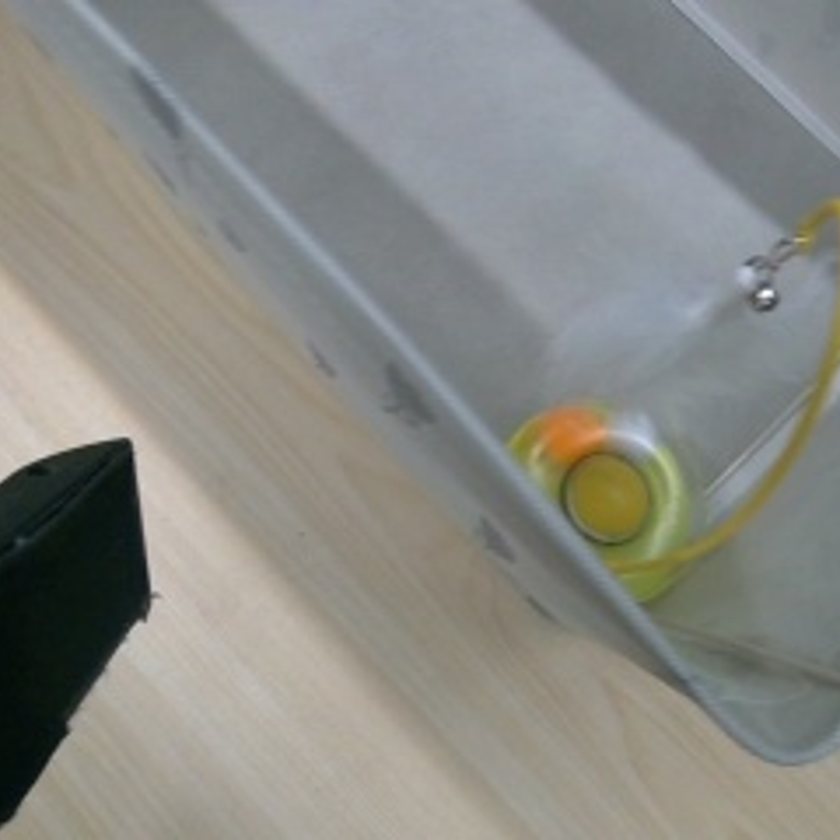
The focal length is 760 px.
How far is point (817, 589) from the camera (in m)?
0.222
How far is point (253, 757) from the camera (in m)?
0.342
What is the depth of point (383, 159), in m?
0.385
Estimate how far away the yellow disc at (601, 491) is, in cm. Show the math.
Real size ≈ 3.7 cm
Edges: (576, 466), (638, 528)
Apparent size = √((638 - 576)² + (528 - 466)²) = 88 px
Distance from the camera = focal length × real size / apparent size = 760 × 3.7 / 88 = 32.0 cm
